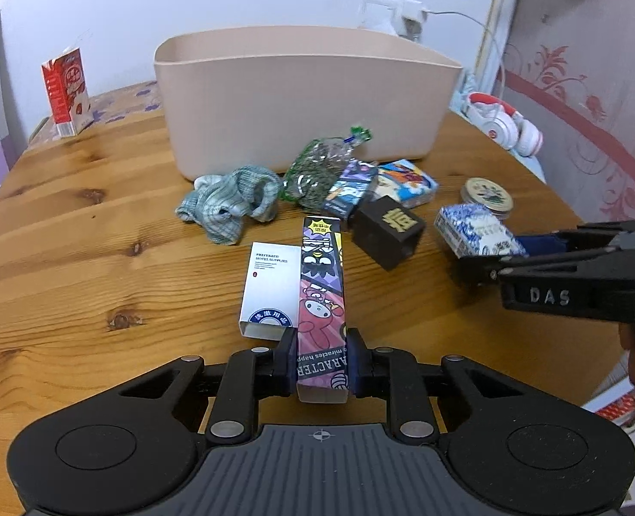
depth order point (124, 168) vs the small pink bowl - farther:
not in frame
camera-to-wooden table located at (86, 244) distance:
8.5 inches
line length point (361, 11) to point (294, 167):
22.5 inches
